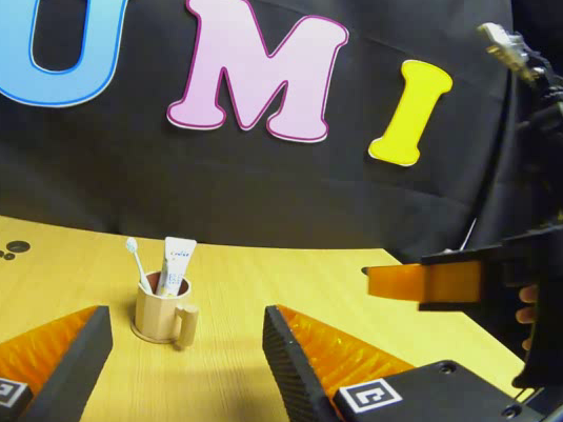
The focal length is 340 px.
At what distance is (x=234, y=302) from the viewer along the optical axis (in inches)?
24.36

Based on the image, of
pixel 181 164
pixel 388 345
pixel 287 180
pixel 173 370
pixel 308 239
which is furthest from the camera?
pixel 308 239

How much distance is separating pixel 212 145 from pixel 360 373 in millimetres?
638

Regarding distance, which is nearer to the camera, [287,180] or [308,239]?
[287,180]

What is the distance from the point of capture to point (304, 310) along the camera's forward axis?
66.0 centimetres

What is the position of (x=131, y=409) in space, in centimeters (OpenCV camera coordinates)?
(-15.4, 28.3, 31.4)

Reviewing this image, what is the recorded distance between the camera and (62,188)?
24.59 inches

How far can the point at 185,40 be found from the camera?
0.544m

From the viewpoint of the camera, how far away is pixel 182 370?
40.7 centimetres

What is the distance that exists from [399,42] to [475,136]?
420mm

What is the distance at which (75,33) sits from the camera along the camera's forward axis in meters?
0.446

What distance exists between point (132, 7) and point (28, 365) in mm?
655

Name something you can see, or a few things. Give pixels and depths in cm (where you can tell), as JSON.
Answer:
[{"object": "white toothbrush", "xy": [133, 248]}, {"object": "white toothpaste tube", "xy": [176, 264], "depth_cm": 43.1}, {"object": "tan cup", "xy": [159, 315], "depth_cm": 43.4}]

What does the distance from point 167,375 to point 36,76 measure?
62.0 centimetres

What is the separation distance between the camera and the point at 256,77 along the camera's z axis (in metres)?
0.632

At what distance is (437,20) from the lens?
704 millimetres

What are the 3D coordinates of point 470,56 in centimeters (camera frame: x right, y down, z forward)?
(59.5, -46.1, 78.3)

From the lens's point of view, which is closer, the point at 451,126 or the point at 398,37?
the point at 398,37
